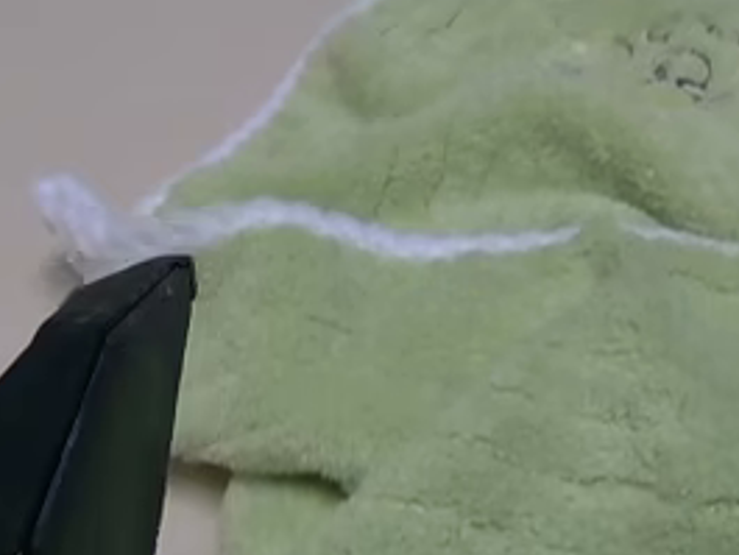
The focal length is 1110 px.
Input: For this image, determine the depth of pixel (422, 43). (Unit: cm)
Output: about 36.6 centimetres
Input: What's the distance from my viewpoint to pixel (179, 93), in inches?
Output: about 14.5 inches
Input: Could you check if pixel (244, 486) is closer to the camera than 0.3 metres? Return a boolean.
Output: true
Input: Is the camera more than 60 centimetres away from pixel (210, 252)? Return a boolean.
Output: false
